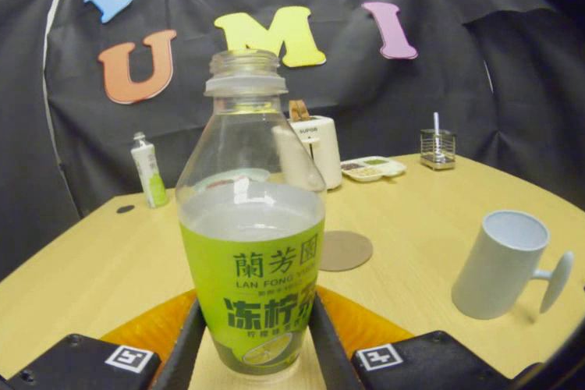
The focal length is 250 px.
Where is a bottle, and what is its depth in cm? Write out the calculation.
Pixel: (249, 187)
Endpoints: (179, 208), (324, 216)
Span in pixels = sqrt((324 - 179)^2 + (216 - 208)^2) = 145 px
Physical span: about 5.7 cm
Distance = focal length * physical span / span in pixels = 250 * 5.7 / 145 = 9.8 cm
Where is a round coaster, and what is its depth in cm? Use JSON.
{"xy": [347, 248], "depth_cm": 30.6}
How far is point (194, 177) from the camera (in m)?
0.095
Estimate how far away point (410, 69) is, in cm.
67.0
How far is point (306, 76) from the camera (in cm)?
70.2
